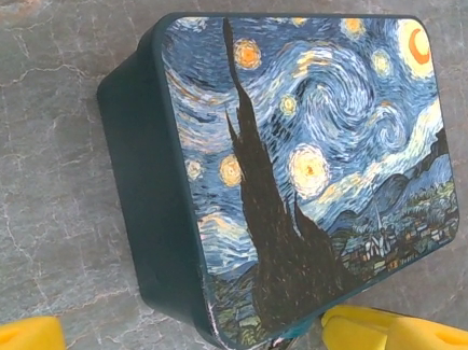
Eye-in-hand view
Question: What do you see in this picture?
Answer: A dark teal box with a Starry Night painting on its lid sits on a grey, stone-like surface, with parts of my yellow gripper fingers at the bottom edge.

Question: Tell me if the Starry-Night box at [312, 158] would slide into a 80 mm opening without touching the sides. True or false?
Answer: false

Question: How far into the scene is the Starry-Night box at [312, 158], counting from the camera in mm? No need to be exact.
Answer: 183 mm

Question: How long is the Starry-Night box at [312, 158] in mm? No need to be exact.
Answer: 183 mm

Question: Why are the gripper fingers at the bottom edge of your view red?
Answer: They're yellow, not red.

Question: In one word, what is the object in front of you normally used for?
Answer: Storage

